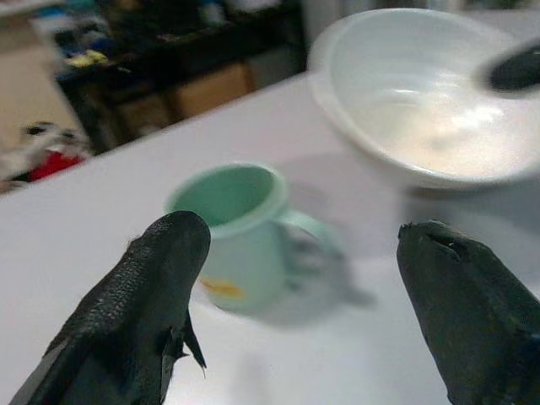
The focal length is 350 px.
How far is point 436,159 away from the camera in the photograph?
0.838ft

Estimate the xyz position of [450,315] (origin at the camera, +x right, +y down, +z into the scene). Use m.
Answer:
(0.038, 0.024, 0.074)

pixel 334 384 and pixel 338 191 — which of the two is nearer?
pixel 334 384

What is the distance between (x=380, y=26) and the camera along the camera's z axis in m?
0.26

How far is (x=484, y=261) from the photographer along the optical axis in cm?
7.0

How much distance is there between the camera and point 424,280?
84 mm

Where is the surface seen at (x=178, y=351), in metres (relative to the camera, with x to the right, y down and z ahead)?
(-0.021, 0.033, 0.076)

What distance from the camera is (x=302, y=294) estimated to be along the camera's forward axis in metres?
0.26

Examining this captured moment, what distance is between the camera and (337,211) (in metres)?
0.33

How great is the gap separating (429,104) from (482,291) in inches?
9.87

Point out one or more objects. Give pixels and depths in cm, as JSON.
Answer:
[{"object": "mug", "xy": [240, 229], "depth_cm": 21.6}]

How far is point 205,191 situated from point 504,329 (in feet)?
0.79

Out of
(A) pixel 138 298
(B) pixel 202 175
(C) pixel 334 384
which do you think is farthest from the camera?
(B) pixel 202 175

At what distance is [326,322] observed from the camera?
9.45 inches

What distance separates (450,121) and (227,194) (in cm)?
18.8

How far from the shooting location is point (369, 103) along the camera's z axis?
276 millimetres

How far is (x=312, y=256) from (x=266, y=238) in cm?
7.7

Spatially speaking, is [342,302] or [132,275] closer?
[132,275]
